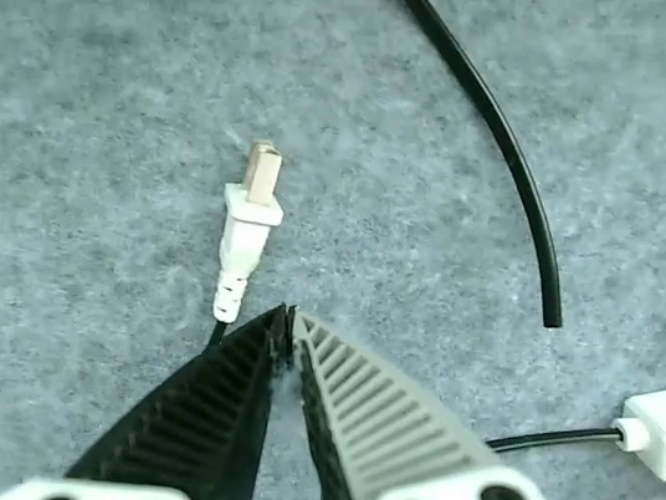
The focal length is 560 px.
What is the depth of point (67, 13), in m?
0.151
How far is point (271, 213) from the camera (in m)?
0.152
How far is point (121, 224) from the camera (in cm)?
16.7
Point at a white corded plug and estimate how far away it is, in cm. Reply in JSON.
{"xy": [255, 213], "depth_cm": 15.0}
